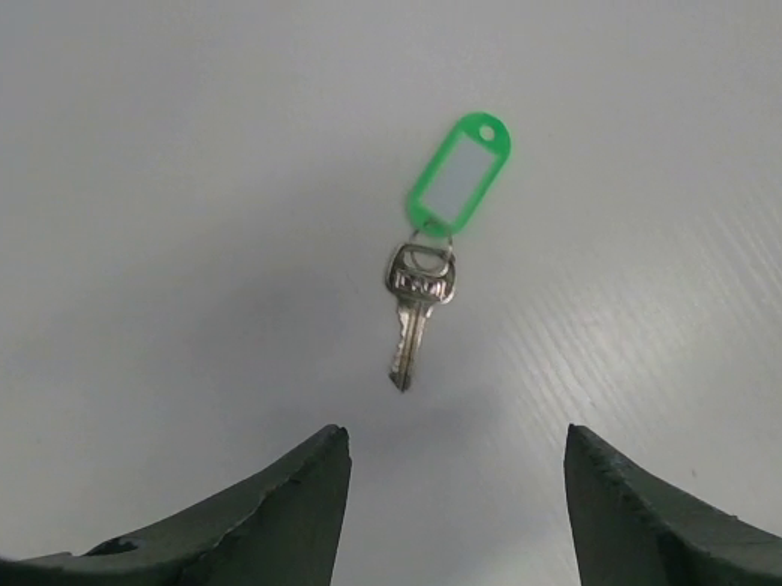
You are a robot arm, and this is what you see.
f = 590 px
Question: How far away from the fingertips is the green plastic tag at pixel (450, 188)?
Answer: 101 mm.

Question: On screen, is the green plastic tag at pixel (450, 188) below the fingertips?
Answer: No.

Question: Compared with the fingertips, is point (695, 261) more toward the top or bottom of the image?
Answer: Top.

